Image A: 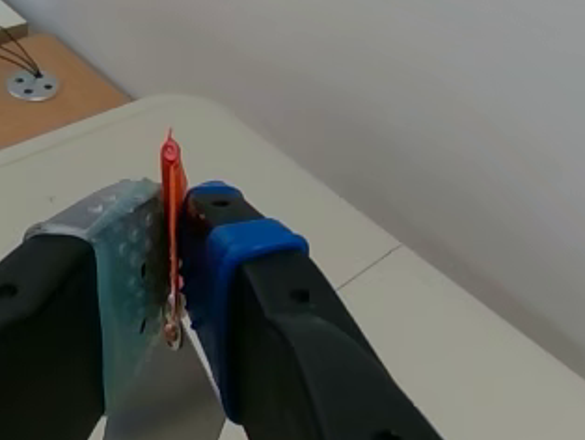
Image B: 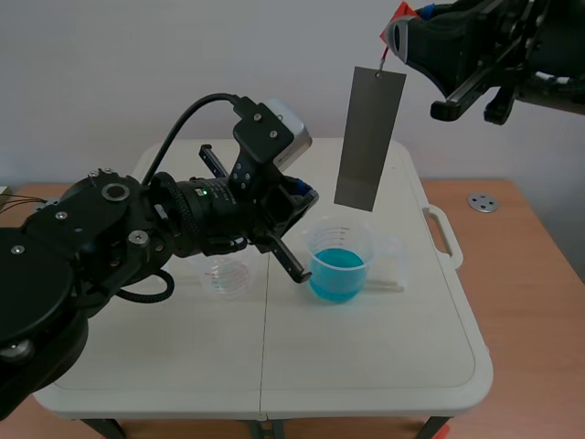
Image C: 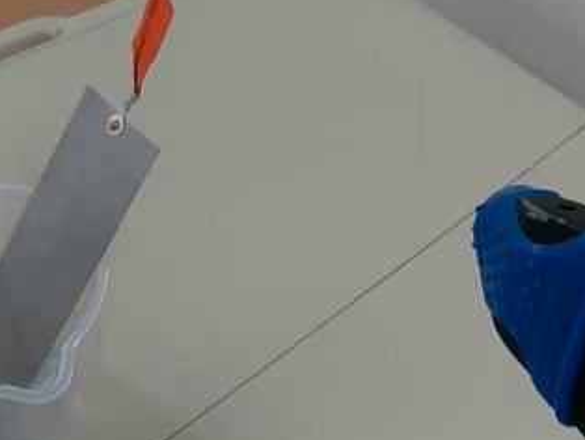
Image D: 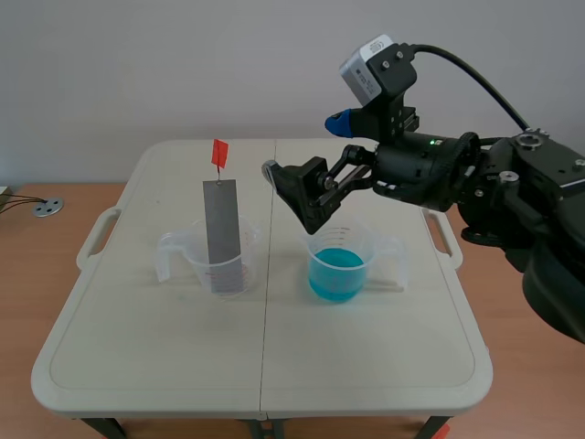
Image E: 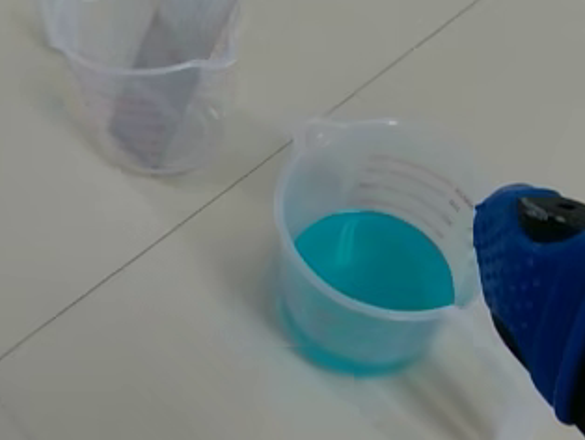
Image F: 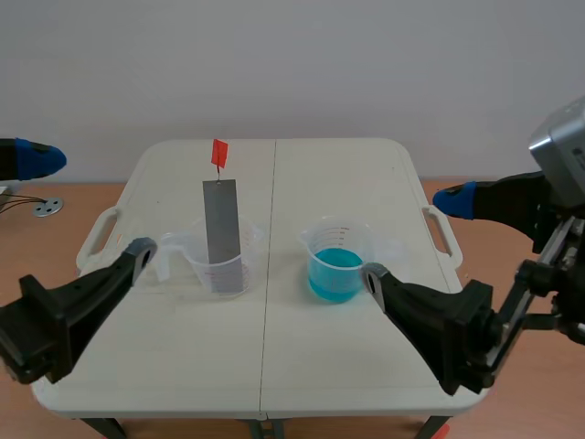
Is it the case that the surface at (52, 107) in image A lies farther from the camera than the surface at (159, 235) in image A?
Yep

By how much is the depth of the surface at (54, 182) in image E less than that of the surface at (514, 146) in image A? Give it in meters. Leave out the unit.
0.270

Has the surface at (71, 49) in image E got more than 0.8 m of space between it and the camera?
Nope

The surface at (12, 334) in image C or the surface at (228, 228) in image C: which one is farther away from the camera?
surface at (228, 228) in image C

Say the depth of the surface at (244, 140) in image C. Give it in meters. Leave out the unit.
0.416

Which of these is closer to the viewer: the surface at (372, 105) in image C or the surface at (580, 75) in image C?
surface at (372, 105) in image C

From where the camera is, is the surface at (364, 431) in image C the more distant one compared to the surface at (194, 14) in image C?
Nope

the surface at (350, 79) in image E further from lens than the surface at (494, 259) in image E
Yep

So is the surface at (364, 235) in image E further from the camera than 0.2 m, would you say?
Yep

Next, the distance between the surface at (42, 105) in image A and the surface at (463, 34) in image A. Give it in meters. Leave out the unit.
0.603

